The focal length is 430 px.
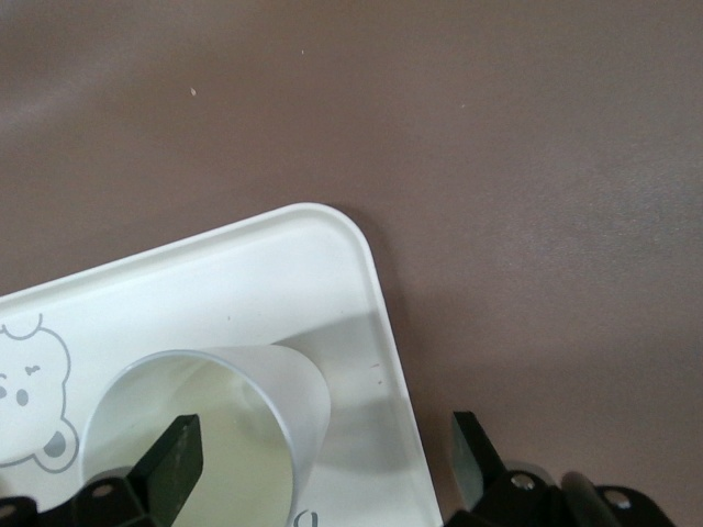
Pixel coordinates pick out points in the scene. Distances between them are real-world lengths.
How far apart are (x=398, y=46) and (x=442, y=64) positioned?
0.024 m

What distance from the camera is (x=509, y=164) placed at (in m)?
0.201

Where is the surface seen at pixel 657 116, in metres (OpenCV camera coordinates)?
(0.136, -0.067, 0.189)

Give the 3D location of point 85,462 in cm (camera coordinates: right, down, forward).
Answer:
(-9.2, 6.8, 14.5)

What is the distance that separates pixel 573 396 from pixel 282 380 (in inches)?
5.16

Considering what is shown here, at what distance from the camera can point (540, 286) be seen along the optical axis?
196 millimetres

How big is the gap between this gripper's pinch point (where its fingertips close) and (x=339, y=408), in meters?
0.047

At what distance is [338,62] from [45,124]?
7.13 inches

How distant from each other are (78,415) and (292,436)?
0.170m

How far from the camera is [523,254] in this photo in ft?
0.650

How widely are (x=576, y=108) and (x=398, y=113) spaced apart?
0.083 m

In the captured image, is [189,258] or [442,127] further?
[189,258]

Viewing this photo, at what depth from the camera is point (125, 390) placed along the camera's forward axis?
0.156 meters

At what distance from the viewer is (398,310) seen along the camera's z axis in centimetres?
20.8

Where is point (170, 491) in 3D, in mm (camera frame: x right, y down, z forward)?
(-54, 67, 124)

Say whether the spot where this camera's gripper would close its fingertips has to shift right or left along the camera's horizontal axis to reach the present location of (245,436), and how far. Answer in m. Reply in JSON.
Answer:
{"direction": "left", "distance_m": 0.044}

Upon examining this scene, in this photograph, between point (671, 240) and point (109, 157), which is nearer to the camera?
point (671, 240)

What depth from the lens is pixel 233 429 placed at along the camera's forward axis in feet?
0.696

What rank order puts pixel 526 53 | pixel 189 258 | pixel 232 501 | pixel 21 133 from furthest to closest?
pixel 21 133
pixel 189 258
pixel 526 53
pixel 232 501

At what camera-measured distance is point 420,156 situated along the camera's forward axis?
20.9cm

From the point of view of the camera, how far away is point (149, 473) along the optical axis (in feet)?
0.372

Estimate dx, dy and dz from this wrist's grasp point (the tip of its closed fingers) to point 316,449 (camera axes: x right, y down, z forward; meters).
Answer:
(-0.005, 0.016, 0.011)

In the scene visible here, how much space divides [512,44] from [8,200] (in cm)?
29.8

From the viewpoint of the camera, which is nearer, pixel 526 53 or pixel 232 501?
pixel 232 501

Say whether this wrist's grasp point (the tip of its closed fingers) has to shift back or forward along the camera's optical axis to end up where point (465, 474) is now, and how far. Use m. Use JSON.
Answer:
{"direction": "back", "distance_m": 0.034}

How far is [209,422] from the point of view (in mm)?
206

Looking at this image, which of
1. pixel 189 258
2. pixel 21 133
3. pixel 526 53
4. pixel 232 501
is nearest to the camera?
pixel 232 501
